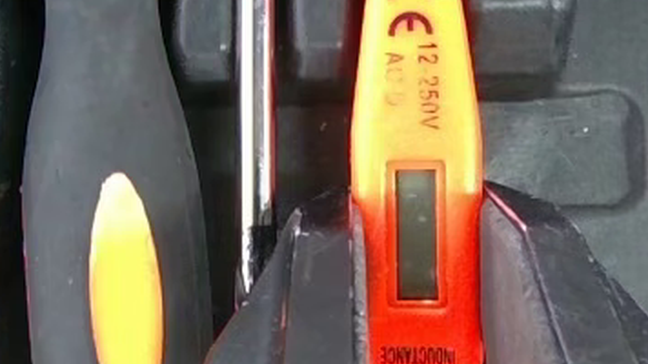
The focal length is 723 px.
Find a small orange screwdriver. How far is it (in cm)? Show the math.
Location: (414, 59)
Edges: (350, 173), (481, 171)
Size in pixels = sqrt((481 - 350)^2 + (173 - 171)^2) = 131 px
Actual size: about 1.7 cm
Depth = focal length * actual size / size in pixels = 723 * 1.7 / 131 = 9.4 cm
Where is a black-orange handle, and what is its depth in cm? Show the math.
Location: (112, 261)
Edges: (24, 207), (198, 195)
Size in pixels = sqrt((198 - 24)^2 + (207 - 195)^2) = 174 px
Actual size: about 2.1 cm
Depth = focal length * actual size / size in pixels = 723 * 2.1 / 174 = 8.7 cm
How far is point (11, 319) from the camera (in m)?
0.093
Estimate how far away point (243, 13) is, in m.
0.097
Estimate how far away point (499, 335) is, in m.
0.082
